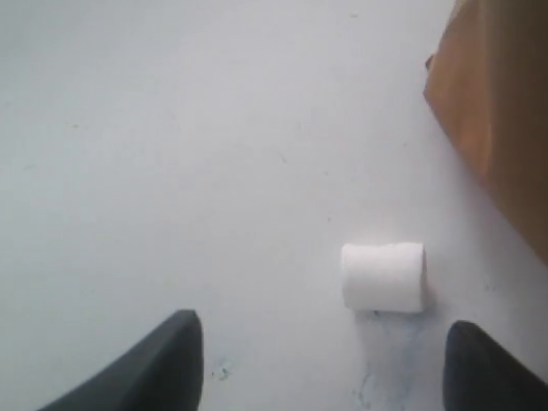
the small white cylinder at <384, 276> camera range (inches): 6
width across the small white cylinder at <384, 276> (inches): 1
